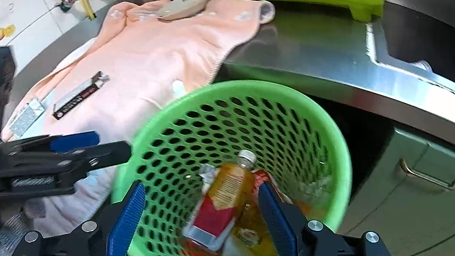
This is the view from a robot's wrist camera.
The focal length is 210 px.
Is the width of the bottle at (x=209, y=226) above 5 inches? Return a boolean. false
Estimate, in the real 3D scene, the distance from the basket at (x=295, y=140) to the bottle at (x=209, y=226). Roughly is fine. Estimated: 7 inches.
camera to the bottle at (x=209, y=226) distance pls
Roughly is fine. The depth is 11 inches.
